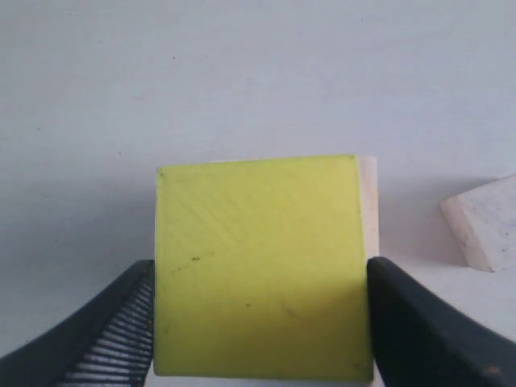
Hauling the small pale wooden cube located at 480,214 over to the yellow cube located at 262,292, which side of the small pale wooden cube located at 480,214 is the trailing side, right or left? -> right
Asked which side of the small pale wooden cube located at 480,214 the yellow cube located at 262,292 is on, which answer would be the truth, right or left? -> left
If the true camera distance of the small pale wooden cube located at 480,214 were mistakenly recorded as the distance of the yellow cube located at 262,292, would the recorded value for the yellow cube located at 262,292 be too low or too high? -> too high
